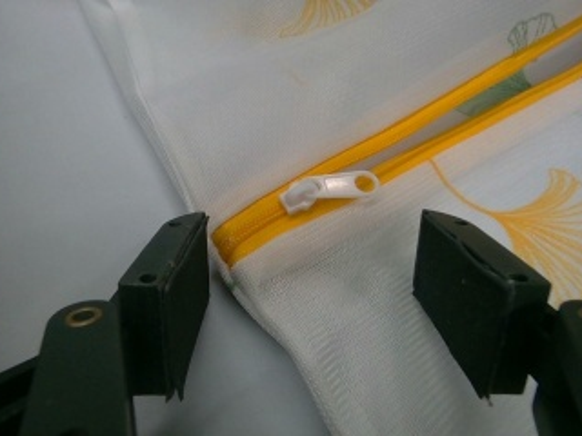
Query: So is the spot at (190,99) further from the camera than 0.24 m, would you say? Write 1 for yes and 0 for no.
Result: 0
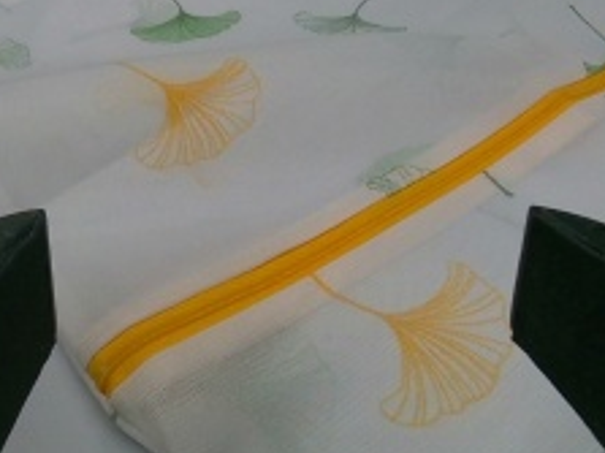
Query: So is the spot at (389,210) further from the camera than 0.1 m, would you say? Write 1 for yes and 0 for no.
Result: 1
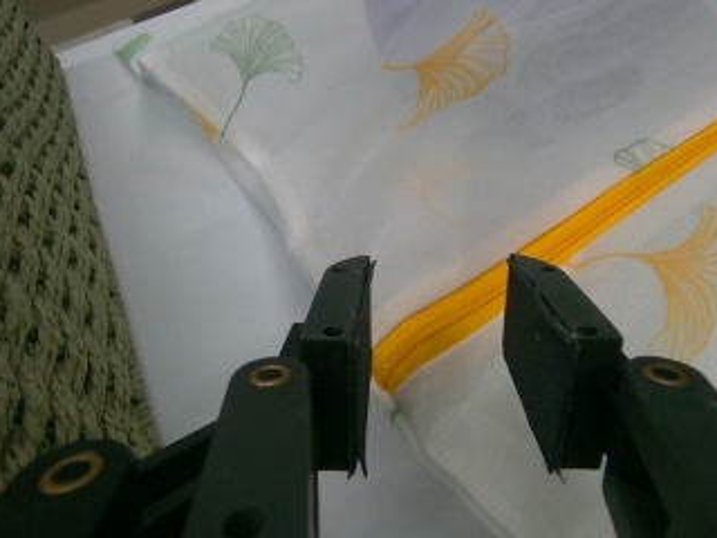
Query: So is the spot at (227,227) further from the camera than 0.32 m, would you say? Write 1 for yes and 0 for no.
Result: 0
